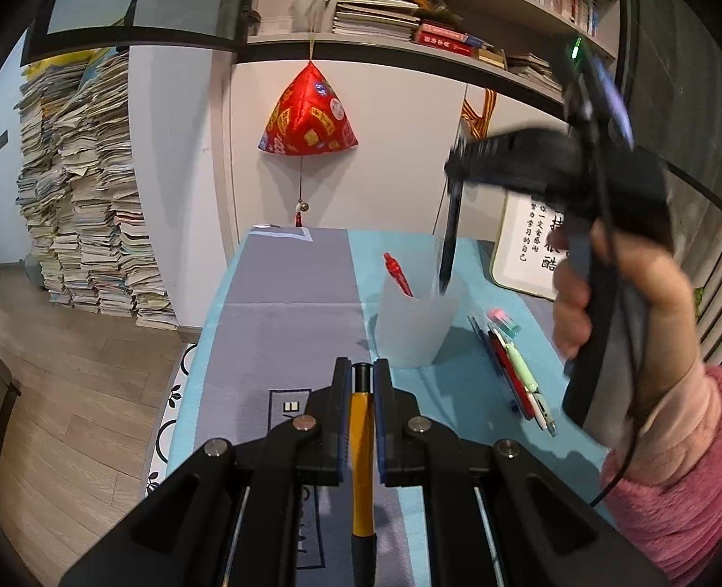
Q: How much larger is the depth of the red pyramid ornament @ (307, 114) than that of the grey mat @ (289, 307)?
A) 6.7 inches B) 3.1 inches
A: B)
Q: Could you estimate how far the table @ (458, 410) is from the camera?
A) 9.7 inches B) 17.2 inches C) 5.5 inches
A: A)
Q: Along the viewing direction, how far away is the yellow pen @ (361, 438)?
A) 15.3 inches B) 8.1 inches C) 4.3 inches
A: C)
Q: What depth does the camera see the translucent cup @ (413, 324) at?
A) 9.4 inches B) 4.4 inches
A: A)
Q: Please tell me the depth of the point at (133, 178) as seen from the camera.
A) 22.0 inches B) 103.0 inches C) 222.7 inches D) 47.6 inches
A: A)
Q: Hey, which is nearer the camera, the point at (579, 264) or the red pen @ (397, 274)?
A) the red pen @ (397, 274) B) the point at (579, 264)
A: B)
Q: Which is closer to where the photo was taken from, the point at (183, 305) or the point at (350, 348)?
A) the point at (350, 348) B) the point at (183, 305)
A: A)
